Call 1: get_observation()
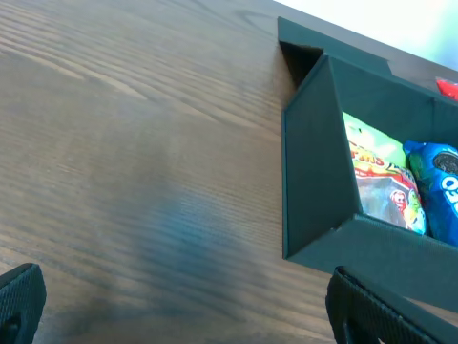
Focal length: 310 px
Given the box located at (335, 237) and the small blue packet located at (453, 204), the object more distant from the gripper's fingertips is the small blue packet.
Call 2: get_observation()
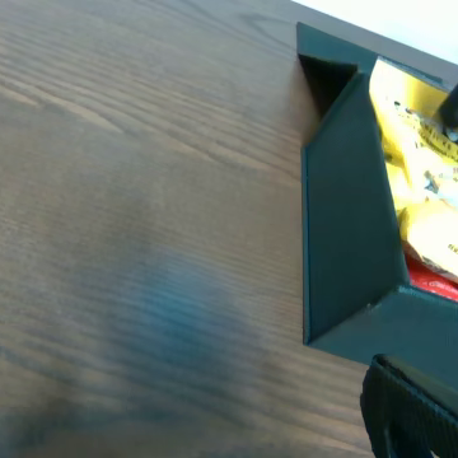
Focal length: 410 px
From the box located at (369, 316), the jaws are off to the left as seen in the photo.
